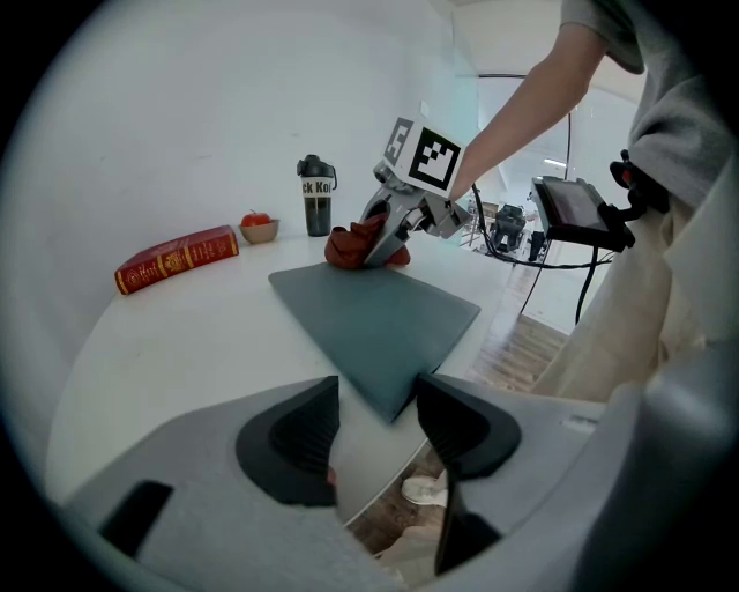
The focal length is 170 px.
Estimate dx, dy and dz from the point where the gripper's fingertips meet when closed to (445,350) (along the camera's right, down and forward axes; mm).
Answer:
(55, -5, 29)

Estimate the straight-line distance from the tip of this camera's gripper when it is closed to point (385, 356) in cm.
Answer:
2.5

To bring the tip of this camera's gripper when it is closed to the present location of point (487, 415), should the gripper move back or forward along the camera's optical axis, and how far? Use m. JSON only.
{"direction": "back", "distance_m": 0.053}

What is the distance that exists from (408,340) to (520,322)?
216.0 centimetres

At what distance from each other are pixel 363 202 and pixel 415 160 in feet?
2.028

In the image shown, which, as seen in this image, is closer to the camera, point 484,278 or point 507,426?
point 507,426

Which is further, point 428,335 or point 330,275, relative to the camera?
point 330,275

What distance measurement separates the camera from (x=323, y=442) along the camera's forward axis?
8.3 centimetres

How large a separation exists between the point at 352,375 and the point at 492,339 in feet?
5.467

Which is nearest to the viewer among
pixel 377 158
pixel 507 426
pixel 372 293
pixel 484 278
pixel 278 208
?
pixel 507 426

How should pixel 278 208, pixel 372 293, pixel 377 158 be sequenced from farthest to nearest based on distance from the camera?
pixel 377 158, pixel 278 208, pixel 372 293

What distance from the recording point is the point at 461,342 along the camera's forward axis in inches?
5.90

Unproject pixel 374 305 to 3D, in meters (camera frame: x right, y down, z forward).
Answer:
(0.003, 0.011, 0.178)

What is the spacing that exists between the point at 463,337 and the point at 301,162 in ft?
1.648

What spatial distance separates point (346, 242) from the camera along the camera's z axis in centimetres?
21.7

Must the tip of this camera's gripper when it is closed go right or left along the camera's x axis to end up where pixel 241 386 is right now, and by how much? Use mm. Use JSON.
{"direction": "left", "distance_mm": 102}

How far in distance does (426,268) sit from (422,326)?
0.167m

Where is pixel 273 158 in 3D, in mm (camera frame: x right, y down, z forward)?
(-298, -413, 408)

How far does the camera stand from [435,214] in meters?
0.190

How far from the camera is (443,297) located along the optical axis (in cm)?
19.8

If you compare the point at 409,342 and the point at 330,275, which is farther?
the point at 330,275

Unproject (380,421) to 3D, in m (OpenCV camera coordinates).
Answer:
(0.005, 0.077, 0.093)

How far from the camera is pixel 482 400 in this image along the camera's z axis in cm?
6.8

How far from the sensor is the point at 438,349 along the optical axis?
0.460 ft

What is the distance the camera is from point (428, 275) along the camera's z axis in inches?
10.67

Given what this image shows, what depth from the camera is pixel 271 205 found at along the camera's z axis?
47.0 centimetres

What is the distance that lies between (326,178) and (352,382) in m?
0.466
